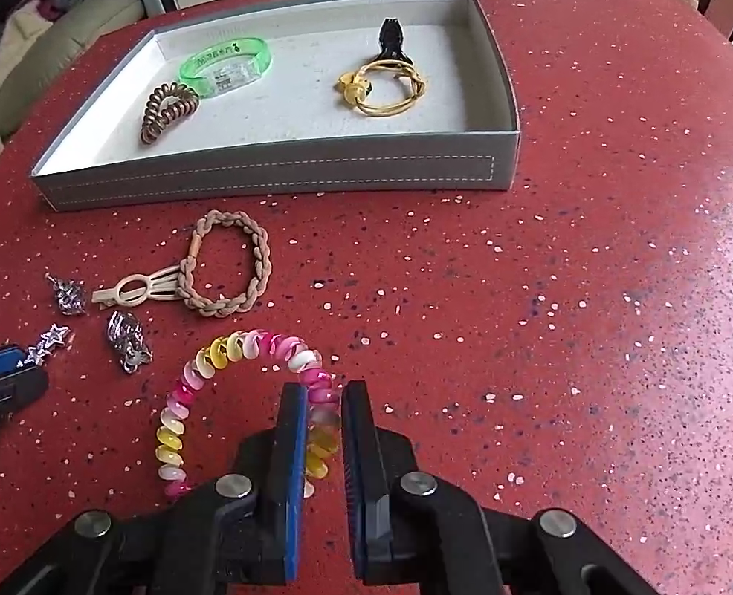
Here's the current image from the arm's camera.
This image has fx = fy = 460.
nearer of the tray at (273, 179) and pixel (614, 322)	Pixel (614, 322)
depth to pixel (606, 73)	27.1 cm
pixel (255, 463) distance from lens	8.4 cm
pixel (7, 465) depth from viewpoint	15.9 cm
